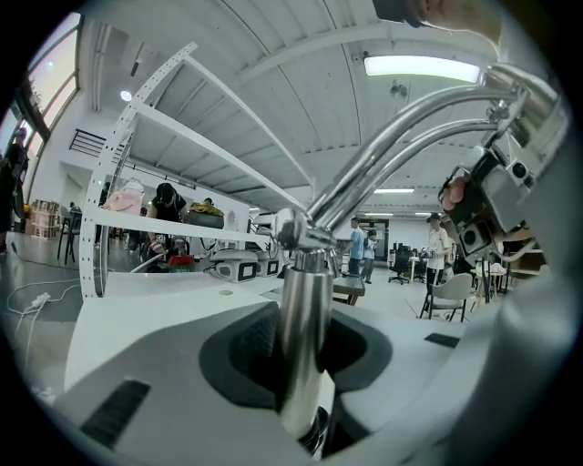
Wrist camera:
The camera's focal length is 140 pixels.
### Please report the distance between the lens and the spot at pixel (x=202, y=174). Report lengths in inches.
34.1

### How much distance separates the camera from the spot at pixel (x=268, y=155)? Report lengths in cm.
122.9

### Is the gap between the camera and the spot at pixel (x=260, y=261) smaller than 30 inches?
nope

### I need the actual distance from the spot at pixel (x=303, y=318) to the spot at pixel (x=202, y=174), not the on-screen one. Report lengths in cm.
112.7

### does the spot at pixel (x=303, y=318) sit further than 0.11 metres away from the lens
nope

